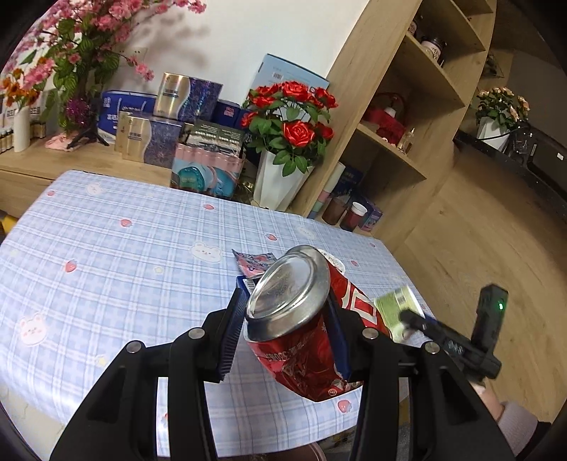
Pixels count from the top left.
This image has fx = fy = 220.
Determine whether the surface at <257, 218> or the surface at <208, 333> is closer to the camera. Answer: the surface at <208, 333>
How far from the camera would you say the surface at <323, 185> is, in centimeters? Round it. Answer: around 65 cm
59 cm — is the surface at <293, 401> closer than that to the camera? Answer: yes
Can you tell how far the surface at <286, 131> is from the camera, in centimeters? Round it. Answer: around 50 cm
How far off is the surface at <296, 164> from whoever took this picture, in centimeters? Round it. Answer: around 54 cm
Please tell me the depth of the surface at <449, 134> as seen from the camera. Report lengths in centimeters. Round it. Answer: around 60 cm
